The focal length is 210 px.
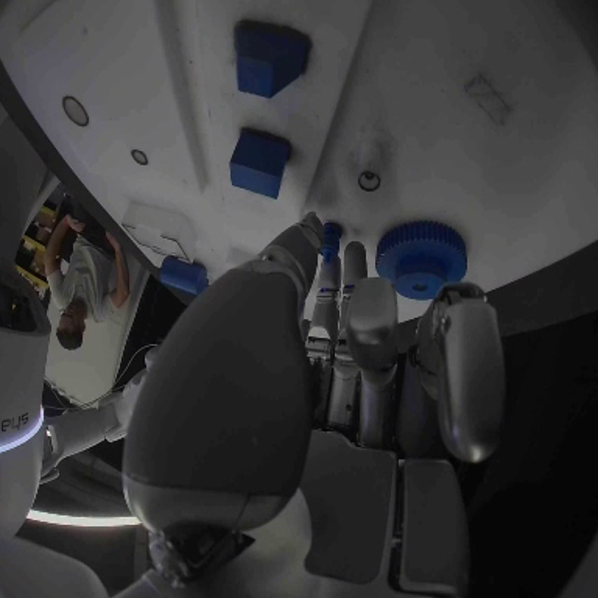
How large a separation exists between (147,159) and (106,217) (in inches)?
8.27

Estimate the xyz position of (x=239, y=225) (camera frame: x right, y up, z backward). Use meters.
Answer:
(-0.047, 0.047, -0.158)

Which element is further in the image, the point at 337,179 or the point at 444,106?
the point at 337,179

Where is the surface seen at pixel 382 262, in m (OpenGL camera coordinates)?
(0.055, 0.020, -0.133)

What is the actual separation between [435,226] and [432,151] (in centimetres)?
4.1

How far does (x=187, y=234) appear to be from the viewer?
17.3 centimetres

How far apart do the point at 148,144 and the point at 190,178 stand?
0.030 meters

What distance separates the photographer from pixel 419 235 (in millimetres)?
106

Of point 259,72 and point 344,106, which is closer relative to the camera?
point 259,72

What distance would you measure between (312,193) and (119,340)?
1941mm

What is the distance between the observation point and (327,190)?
110 mm

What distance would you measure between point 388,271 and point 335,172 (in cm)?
6.8

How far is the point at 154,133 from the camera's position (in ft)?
0.264

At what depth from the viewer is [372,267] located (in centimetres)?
16.4

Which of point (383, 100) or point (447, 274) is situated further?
point (447, 274)

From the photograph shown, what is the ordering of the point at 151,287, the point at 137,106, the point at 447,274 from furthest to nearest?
the point at 151,287
the point at 447,274
the point at 137,106

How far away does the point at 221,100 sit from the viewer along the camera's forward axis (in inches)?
2.59

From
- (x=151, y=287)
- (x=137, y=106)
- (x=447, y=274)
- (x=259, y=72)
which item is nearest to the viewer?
(x=259, y=72)

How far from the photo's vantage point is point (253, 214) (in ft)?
0.421

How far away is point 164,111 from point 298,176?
69 mm

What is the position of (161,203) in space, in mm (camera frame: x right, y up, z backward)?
(-117, 67, -150)

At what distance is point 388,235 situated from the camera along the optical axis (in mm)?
123

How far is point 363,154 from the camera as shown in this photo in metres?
0.079
